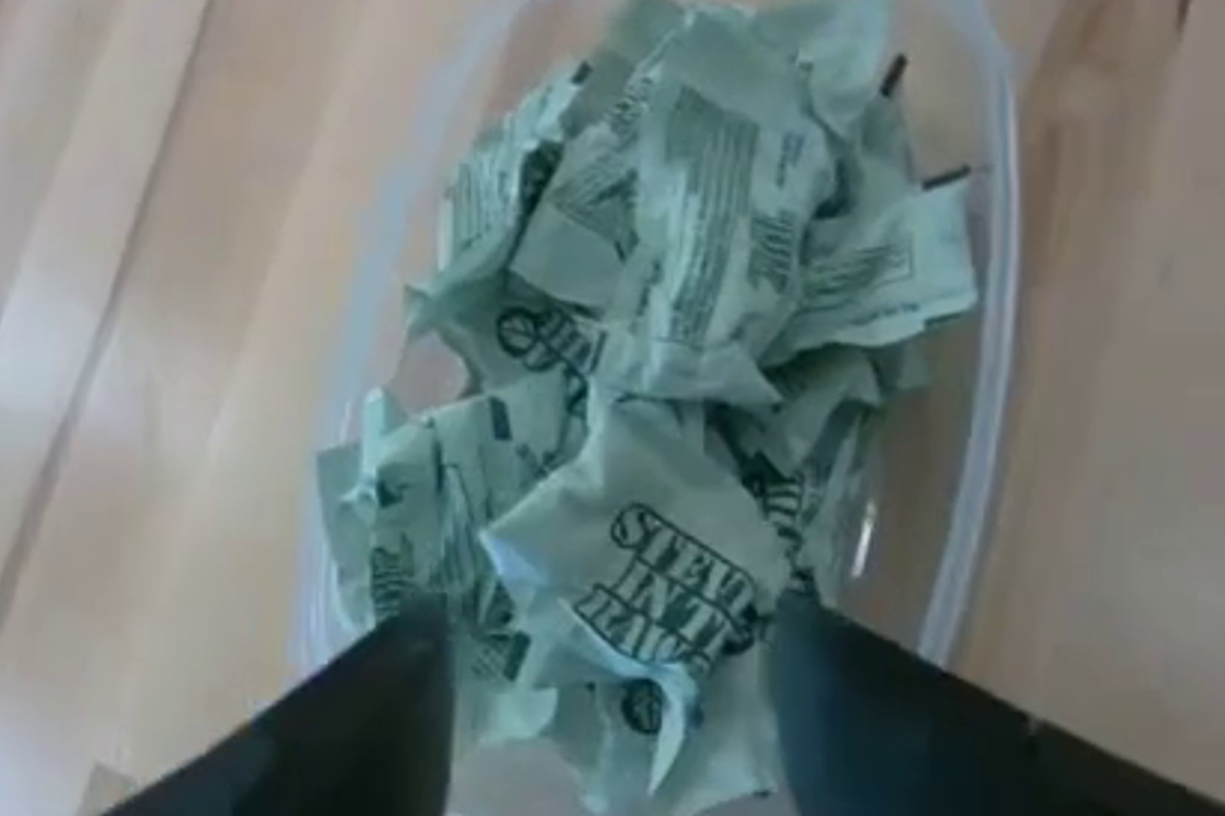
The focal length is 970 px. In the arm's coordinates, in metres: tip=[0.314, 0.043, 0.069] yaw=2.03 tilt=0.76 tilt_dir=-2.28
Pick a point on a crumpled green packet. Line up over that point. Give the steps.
Crumpled green packet: at (654, 570)
Where the gripper would land: (649, 657)
Error right in the image ≈ 0.002 m
Error up in the image ≈ 0.011 m
Image right, in the arm's axes = (cos(yaw), sin(yaw)) = (cos(2.03), sin(2.03)) = (-0.443, 0.896)
Image up, in the arm's axes = (-sin(yaw), cos(yaw)) = (-0.896, -0.443)
Move = error right × image right + error up × image up = 0.002 × (-0.443, 0.896) + 0.011 × (-0.896, -0.443) = (-0.011, -0.003) m
New position = tip + move = (0.314, 0.043) + (-0.011, -0.003) = (0.303, 0.040) m
Length of the move = √((-0.011)² + (-0.003)²) = 0.011 m
Lined up to begin with (within 0.02 m)? 0.011 < 0.02, so yes
